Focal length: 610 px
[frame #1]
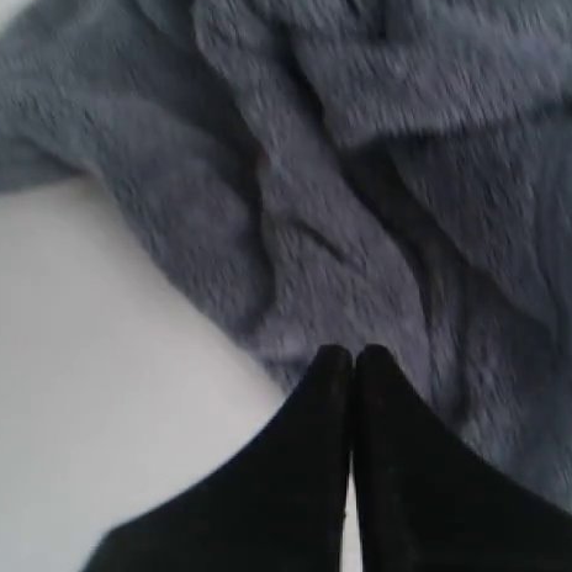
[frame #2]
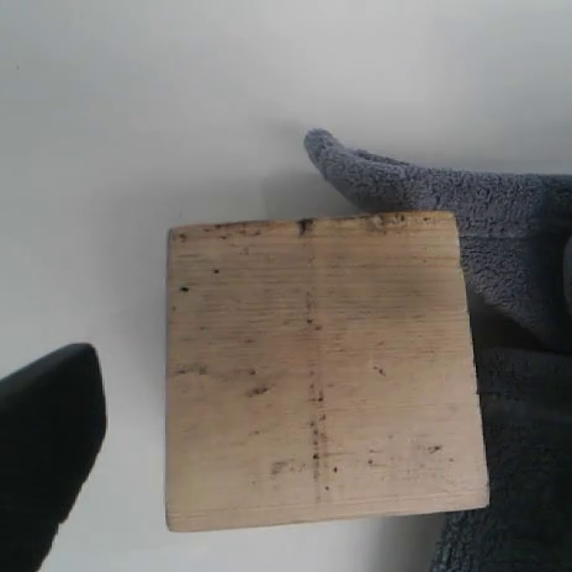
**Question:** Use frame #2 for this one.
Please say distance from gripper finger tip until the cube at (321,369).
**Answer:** 1.4 inches

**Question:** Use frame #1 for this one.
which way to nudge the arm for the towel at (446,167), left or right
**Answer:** right

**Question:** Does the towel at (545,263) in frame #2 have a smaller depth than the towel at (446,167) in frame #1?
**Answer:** no

